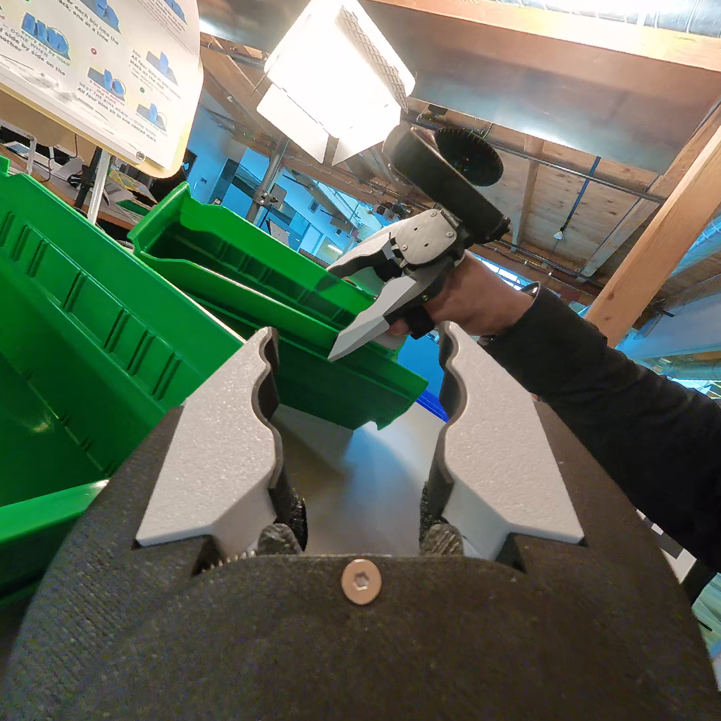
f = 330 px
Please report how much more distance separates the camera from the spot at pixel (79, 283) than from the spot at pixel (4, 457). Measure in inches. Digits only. 1.6
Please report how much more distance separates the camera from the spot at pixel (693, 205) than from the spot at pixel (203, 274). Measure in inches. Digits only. 49.1
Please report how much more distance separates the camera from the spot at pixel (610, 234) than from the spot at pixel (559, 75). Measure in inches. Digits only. 83.8
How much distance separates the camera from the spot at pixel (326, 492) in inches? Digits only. 10.5
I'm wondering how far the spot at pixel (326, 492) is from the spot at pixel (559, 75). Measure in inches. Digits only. 108.3
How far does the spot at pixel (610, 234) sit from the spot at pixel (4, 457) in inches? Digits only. 210.8
